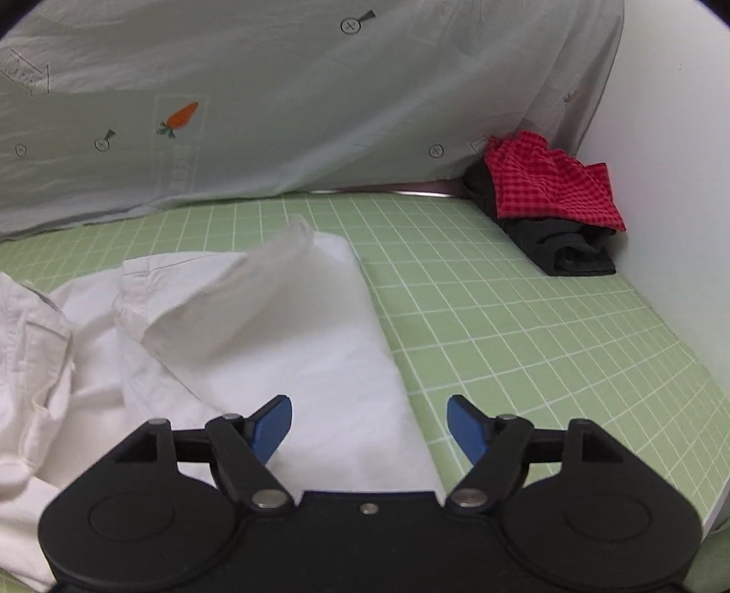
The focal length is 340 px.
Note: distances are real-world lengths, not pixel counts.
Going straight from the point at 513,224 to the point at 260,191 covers 0.40 m.
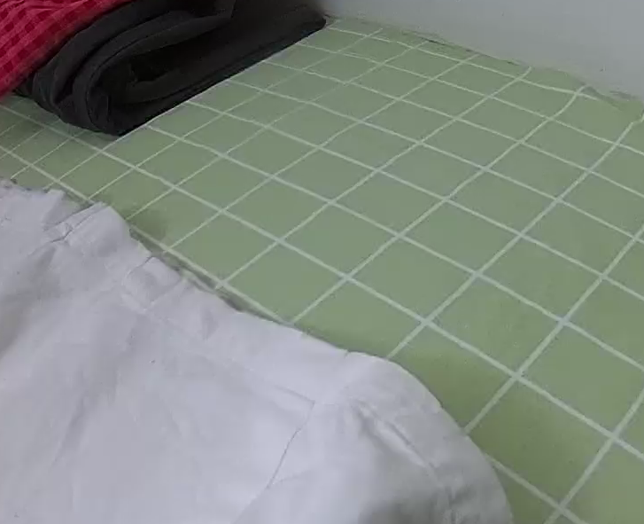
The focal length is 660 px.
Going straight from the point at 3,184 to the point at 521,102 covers 0.35 m.
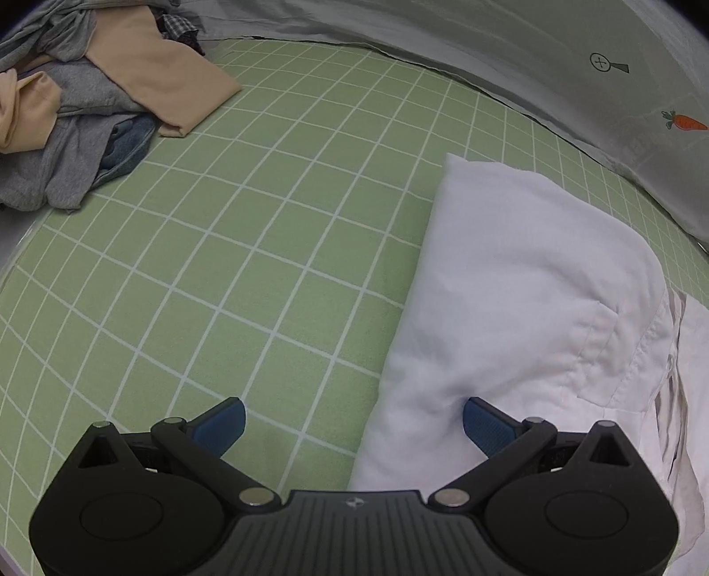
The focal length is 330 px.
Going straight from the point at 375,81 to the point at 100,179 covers 0.30 m.
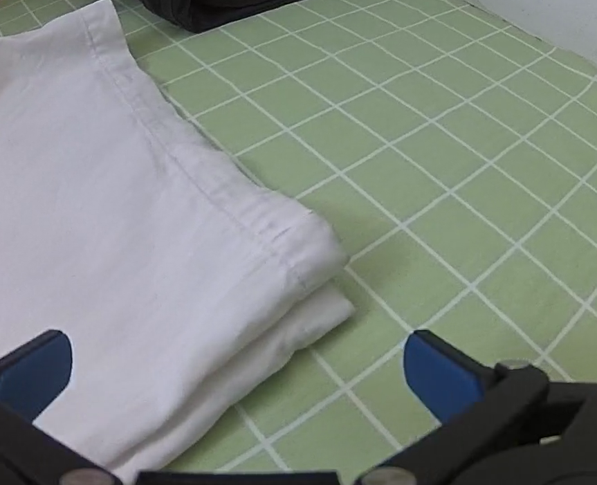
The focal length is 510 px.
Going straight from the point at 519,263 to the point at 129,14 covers 0.36 m.
